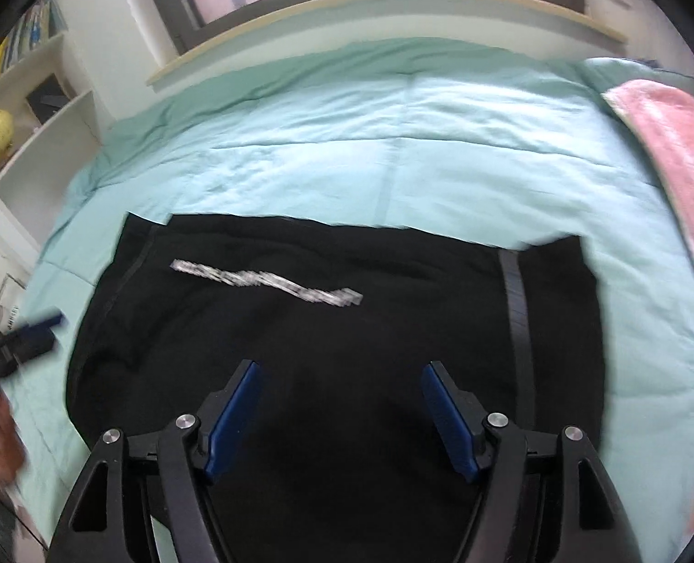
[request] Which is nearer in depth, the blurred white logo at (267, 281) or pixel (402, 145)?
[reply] That would be the blurred white logo at (267, 281).
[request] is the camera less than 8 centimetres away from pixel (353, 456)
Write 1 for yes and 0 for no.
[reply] 0
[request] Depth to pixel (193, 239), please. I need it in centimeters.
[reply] Somewhere near 23.8 centimetres.
